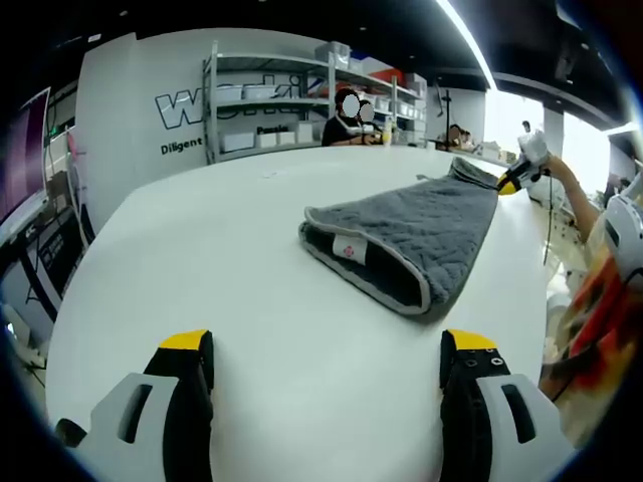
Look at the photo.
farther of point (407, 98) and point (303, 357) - Point (407, 98).
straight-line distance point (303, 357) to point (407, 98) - 497.9 cm.
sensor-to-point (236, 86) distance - 177.3 cm.
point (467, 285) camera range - 15.4 cm.
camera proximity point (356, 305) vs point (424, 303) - Point (424, 303).
